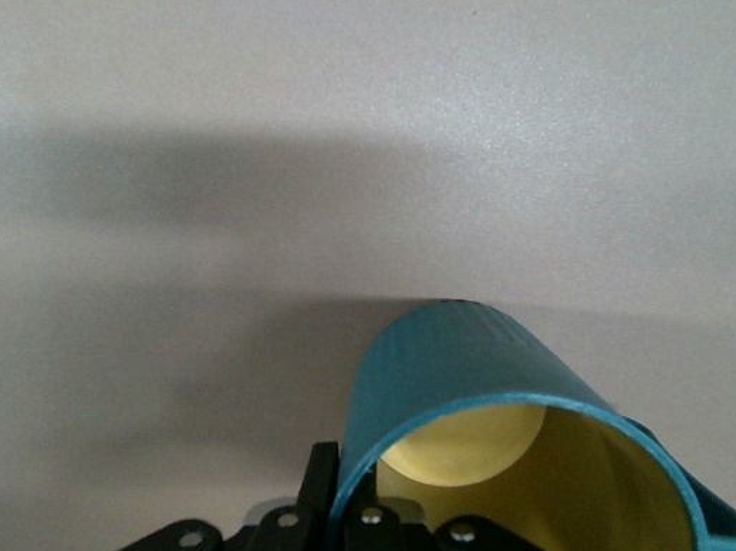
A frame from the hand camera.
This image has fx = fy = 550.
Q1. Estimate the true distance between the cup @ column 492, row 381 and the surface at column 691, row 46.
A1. ~14.6 centimetres

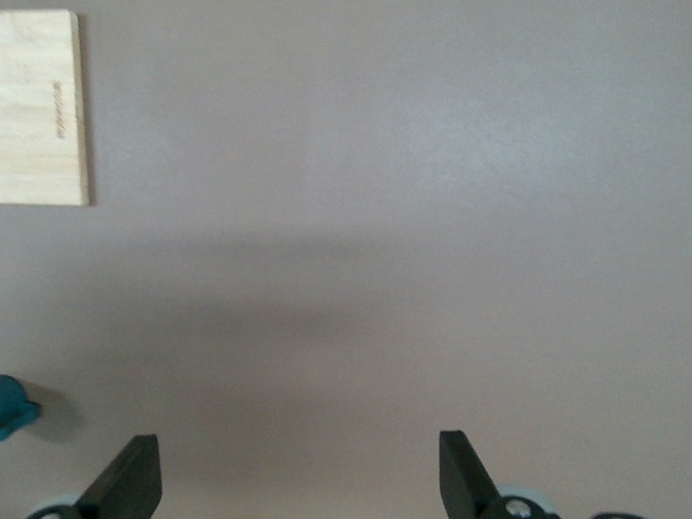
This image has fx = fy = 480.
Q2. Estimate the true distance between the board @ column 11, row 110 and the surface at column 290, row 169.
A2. ~37.0 centimetres

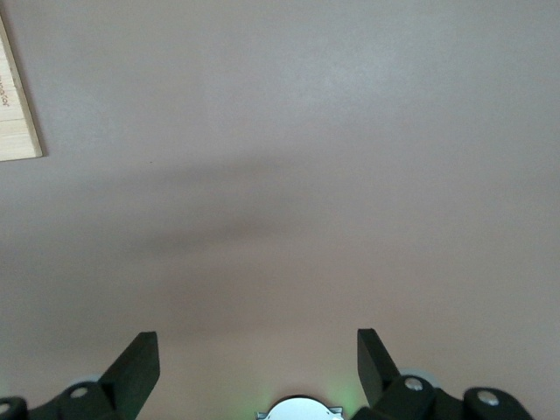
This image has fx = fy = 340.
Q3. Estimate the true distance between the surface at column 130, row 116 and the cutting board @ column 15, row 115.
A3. ~18.3 centimetres

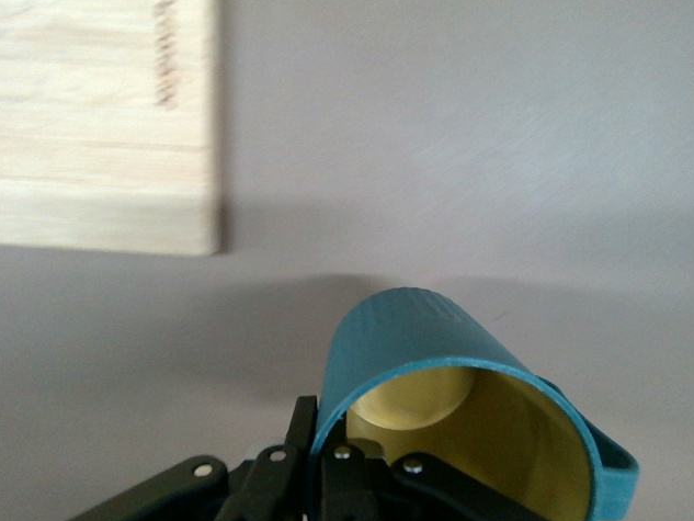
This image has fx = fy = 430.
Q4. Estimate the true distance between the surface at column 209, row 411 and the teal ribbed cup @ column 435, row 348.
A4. ~22.0 centimetres

